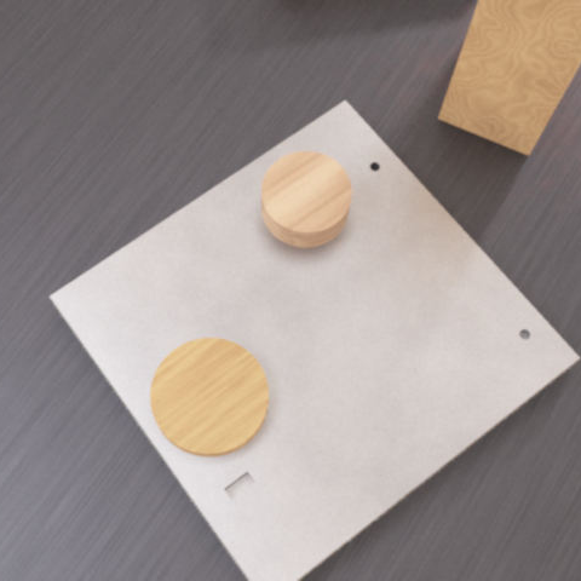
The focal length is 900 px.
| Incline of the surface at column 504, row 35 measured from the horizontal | 90° |
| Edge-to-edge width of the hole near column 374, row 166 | 4 millimetres |
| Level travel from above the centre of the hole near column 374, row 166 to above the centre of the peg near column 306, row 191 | 33 millimetres |
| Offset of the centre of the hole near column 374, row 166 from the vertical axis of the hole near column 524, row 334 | 88 millimetres |
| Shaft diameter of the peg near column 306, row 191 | 34 millimetres |
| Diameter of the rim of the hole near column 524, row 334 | 4 millimetres |
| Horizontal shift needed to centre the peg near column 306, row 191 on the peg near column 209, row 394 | 85 millimetres |
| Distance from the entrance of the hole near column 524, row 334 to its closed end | 4 millimetres |
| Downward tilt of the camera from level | 69° |
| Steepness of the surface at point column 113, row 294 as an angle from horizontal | 0° |
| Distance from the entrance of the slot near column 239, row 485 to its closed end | 4 millimetres |
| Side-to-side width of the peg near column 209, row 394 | 43 millimetres |
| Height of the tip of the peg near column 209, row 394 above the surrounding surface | 7 millimetres |
